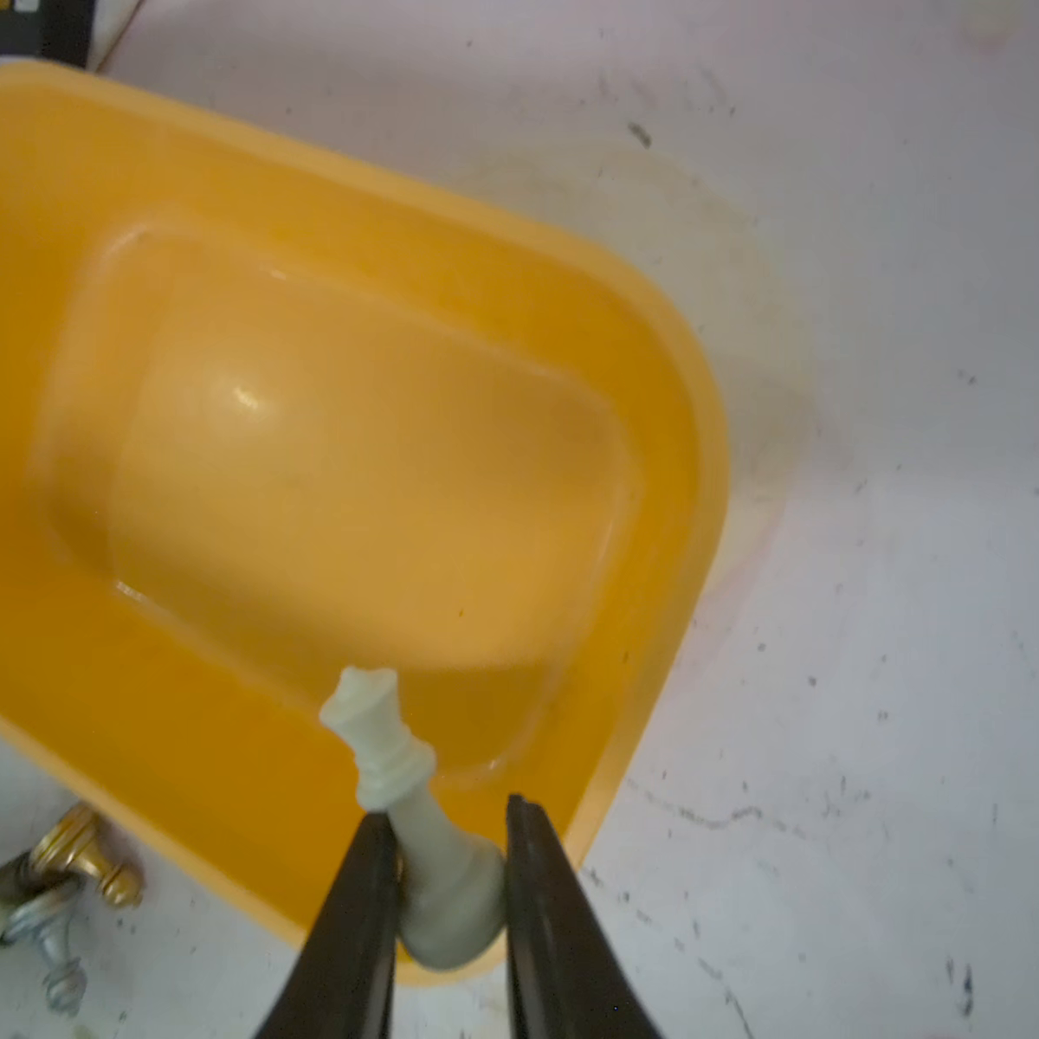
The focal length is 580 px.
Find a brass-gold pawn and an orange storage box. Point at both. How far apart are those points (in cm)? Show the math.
Brass-gold pawn: pixel (74, 846), depth ≈ 21.6 cm
Orange storage box: pixel (258, 420), depth ≈ 20.8 cm
Difference across the image ≈ 16.3 cm
Depth difference = 21.6 - 20.8 = 0.8 cm
Total distance = √(difference across the image² + depth difference²) = √(16.3² + 0.8²) = 16.3 cm
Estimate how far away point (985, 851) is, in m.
0.156
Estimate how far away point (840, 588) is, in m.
0.165
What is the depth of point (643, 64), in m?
0.177
